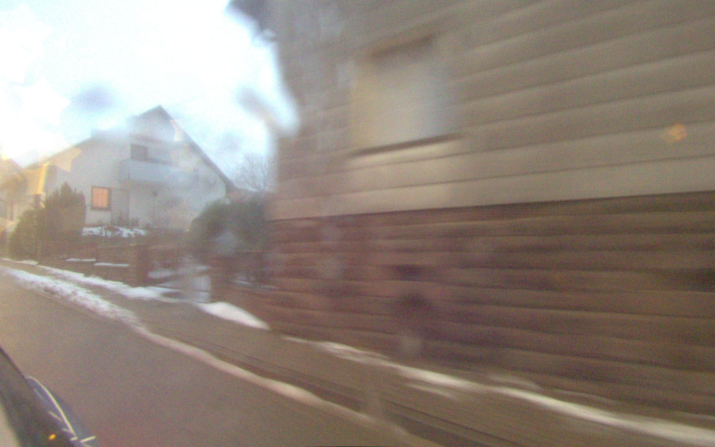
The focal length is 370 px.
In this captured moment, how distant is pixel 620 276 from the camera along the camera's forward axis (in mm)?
3148

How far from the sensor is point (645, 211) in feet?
10.2

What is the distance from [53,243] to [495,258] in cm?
1800

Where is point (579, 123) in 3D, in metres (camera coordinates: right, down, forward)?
(2.06, -0.87, 3.36)

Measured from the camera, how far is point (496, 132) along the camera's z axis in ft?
12.1

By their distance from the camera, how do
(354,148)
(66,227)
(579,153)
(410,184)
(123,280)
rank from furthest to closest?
1. (66,227)
2. (123,280)
3. (354,148)
4. (410,184)
5. (579,153)

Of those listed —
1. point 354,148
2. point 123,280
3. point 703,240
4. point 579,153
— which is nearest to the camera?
point 703,240

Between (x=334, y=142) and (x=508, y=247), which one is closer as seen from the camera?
(x=508, y=247)

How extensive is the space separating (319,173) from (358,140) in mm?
671

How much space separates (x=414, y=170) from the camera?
4.15 metres

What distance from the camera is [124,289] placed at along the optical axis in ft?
30.2

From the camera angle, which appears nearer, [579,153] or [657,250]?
[657,250]

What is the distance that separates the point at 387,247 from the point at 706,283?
2787mm

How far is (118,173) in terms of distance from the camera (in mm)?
21583

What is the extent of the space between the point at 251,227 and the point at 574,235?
1475cm

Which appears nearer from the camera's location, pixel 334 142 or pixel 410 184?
pixel 410 184

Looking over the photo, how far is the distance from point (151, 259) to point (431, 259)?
7823 millimetres

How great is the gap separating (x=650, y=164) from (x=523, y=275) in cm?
135

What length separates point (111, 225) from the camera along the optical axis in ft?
69.6

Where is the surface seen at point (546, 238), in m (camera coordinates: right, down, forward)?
(1.81, 0.15, 3.45)

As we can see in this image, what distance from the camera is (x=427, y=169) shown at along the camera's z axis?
4077 millimetres

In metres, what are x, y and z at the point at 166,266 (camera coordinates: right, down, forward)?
(-5.26, 1.23, 10.51)

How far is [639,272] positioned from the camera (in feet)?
10.2
